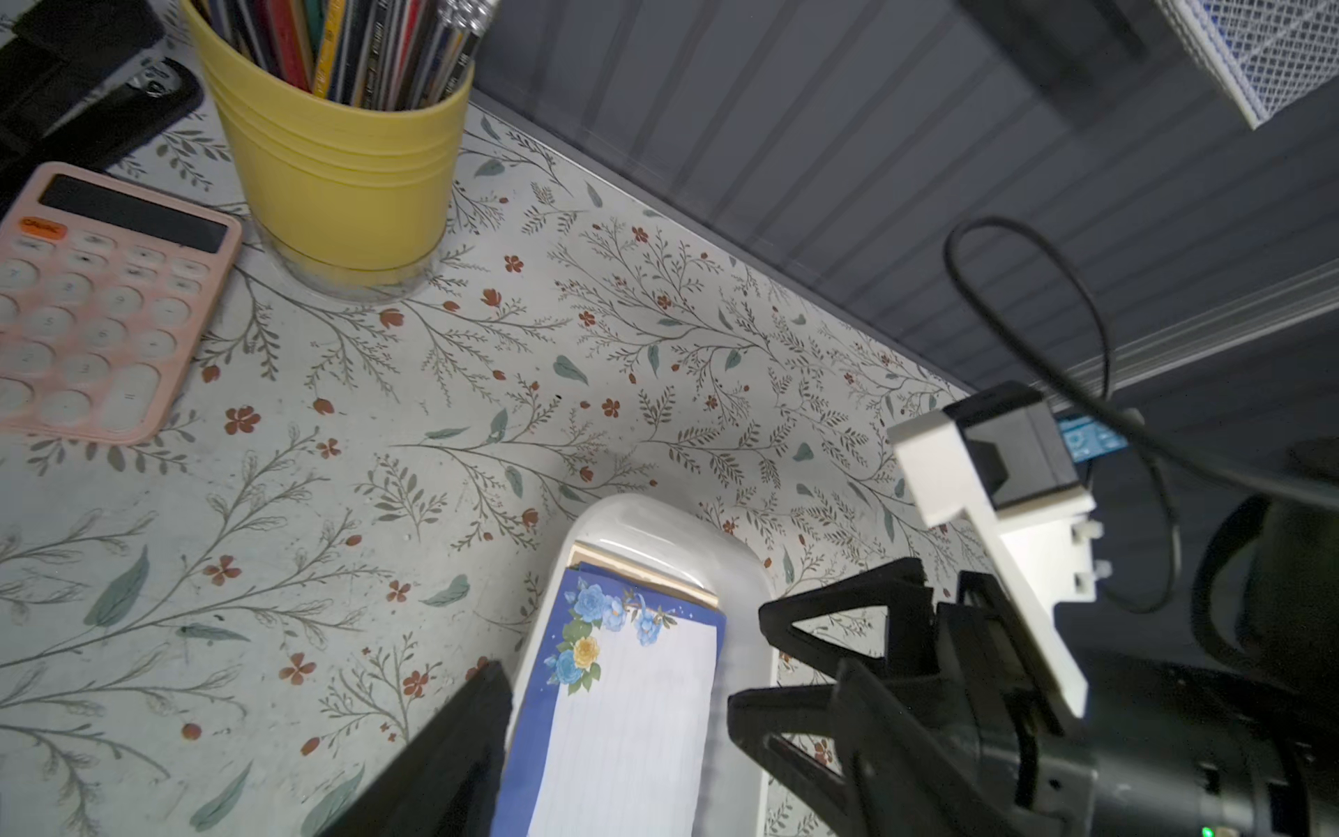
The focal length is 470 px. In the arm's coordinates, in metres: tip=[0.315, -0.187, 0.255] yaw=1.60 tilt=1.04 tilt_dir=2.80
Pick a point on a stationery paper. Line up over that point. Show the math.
Stationery paper: pixel (616, 710)
Spot straight below the gripper: (461, 675)
Error right in the image ≈ 0.095 m
Error up in the image ≈ -0.020 m
Image right, in the arm's axes = (cos(yaw), sin(yaw)) = (cos(1.60), sin(1.60)) = (-0.029, 1.000)
Image up, in the arm's axes = (-sin(yaw), cos(yaw)) = (-1.000, -0.029)
Move = error right × image right + error up × image up = 0.095 × (-0.029, 1.000) + (-0.020) × (-1.000, -0.029) = (0.017, 0.096) m
Target = tip + move = (0.315, -0.187) + (0.017, 0.096) = (0.332, -0.091) m
Length of the move = √(0.017² + 0.096²) = 0.097 m
Already lined up (within 0.02 m)? 0.097 ≥ 0.02, so no
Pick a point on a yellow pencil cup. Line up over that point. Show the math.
Yellow pencil cup: pixel (346, 172)
Spot straight below the gripper: (461, 675)
Error right in the image ≈ -0.108 m
Error up in the image ≈ 0.202 m
Image right, in the arm's axes = (cos(yaw), sin(yaw)) = (cos(1.60), sin(1.60)) = (-0.029, 1.000)
Image up, in the arm's axes = (-sin(yaw), cos(yaw)) = (-1.000, -0.029)
Move = error right × image right + error up × image up = -0.108 × (-0.029, 1.000) + 0.202 × (-1.000, -0.029) = (-0.199, -0.114) m
Target = tip + move = (0.315, -0.187) + (-0.199, -0.114) = (0.116, -0.301) m
Length of the move = √((-0.199)² + (-0.114)²) = 0.229 m
Already lined up (within 0.02 m)? 0.229 ≥ 0.02, so no
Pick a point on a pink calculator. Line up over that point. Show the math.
Pink calculator: pixel (118, 257)
Spot straight below the gripper: (461, 675)
Error right in the image ≈ -0.212 m
Error up in the image ≈ 0.192 m
Image right, in the arm's axes = (cos(yaw), sin(yaw)) = (cos(1.60), sin(1.60)) = (-0.029, 1.000)
Image up, in the arm's axes = (-sin(yaw), cos(yaw)) = (-1.000, -0.029)
Move = error right × image right + error up × image up = -0.212 × (-0.029, 1.000) + 0.192 × (-1.000, -0.029) = (-0.186, -0.218) m
Target = tip + move = (0.315, -0.187) + (-0.186, -0.218) = (0.129, -0.405) m
Length of the move = √((-0.186)² + (-0.218)²) = 0.287 m
Already lined up (within 0.02 m)? 0.287 ≥ 0.02, so no
